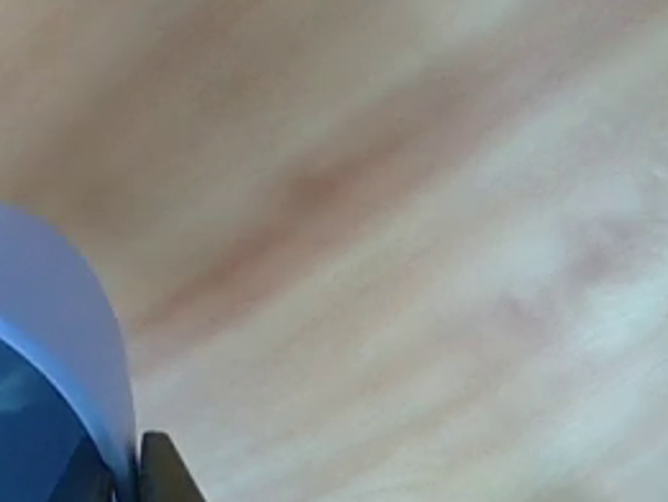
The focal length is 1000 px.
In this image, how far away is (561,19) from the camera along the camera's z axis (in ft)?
0.832

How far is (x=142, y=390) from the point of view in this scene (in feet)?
0.883

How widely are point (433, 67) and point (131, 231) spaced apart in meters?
0.088

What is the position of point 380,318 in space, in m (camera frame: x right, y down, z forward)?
(0.011, 0.018, 0.264)

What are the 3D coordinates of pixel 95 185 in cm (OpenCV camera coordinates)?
(-6.4, -1.8, 26.3)

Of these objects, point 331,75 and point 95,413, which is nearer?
point 95,413

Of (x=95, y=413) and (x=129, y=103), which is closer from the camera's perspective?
(x=95, y=413)

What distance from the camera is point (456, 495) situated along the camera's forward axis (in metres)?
0.268

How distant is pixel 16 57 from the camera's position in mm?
261

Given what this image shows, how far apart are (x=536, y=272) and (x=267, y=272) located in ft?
0.219

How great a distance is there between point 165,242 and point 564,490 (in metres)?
0.122

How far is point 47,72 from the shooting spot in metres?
0.261

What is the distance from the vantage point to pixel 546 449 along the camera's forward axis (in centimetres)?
26.6

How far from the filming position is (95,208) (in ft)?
0.867

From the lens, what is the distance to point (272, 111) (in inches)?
10.20

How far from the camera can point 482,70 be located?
0.838 feet

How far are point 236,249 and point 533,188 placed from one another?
0.075m

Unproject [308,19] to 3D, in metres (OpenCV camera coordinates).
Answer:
(-0.007, -0.058, 0.256)

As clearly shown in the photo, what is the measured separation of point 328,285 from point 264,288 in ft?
0.055

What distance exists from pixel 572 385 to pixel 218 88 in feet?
0.384
